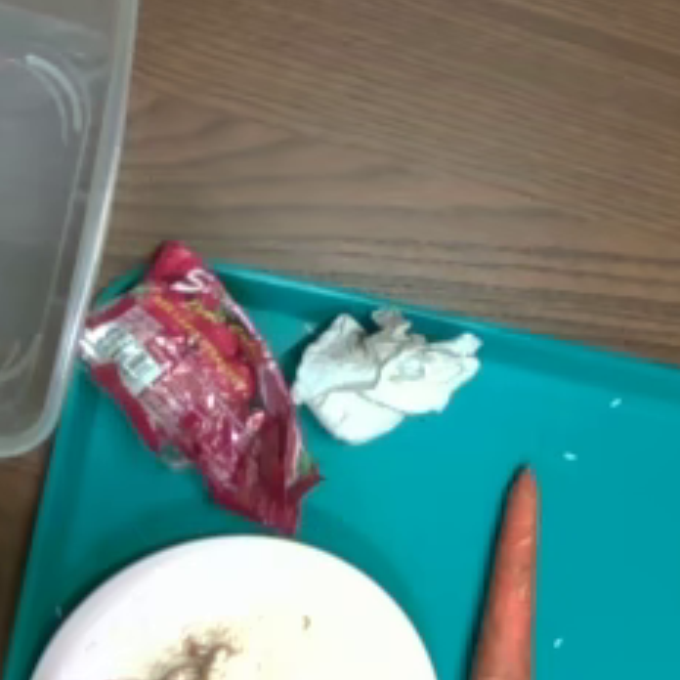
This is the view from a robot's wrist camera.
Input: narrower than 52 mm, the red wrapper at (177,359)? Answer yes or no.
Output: no
